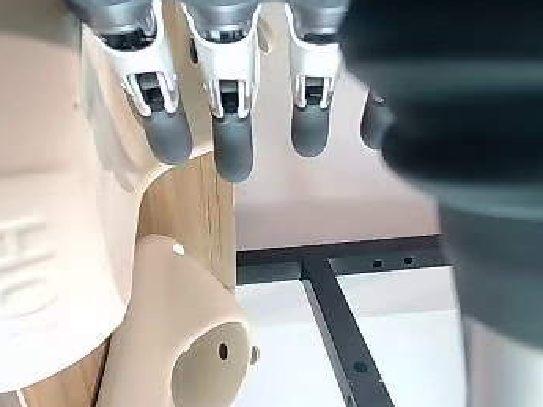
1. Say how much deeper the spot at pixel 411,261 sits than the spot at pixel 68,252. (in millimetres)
389 millimetres
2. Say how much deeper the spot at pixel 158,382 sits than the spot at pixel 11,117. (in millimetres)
105 millimetres
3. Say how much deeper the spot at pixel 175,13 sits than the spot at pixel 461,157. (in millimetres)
95 millimetres
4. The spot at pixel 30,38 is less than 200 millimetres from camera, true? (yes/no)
Yes
